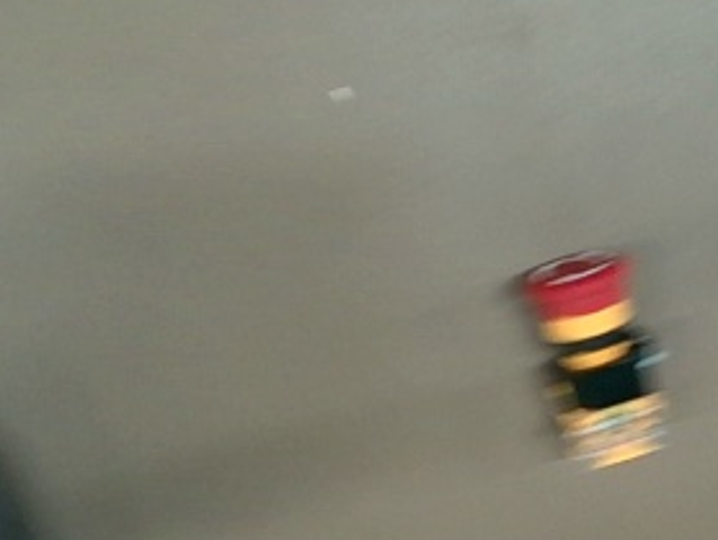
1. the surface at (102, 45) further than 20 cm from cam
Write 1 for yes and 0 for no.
1
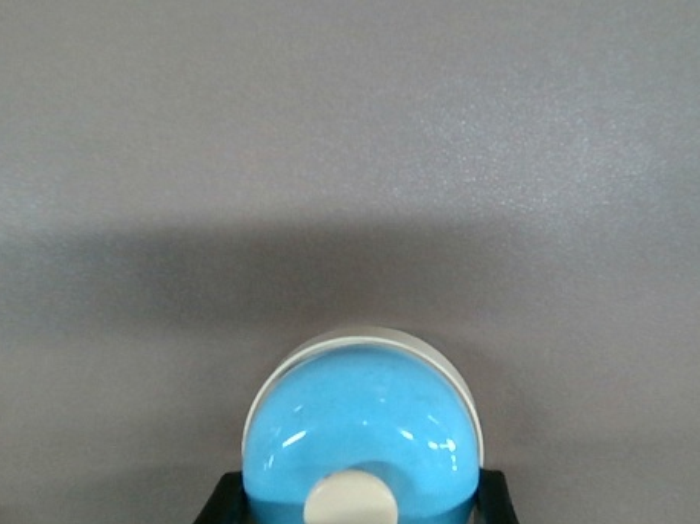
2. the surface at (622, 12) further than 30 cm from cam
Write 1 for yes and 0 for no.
0
